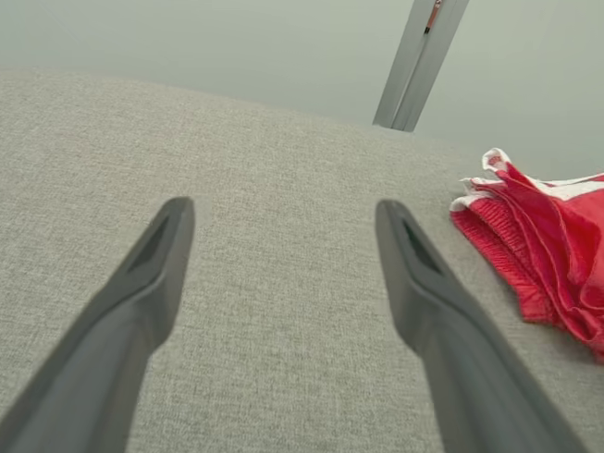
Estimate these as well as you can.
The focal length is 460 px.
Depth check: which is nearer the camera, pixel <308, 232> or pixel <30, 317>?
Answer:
pixel <30, 317>
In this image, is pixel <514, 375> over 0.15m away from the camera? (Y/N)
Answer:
N
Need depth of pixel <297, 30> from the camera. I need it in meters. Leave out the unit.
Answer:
0.679
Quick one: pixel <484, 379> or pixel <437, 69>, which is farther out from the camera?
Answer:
pixel <437, 69>
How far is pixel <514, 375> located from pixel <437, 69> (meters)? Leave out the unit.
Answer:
0.735
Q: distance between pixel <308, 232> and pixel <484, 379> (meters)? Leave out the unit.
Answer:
0.220
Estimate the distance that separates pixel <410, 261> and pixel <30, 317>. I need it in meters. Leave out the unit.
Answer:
0.188
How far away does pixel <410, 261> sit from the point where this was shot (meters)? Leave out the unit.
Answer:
0.086
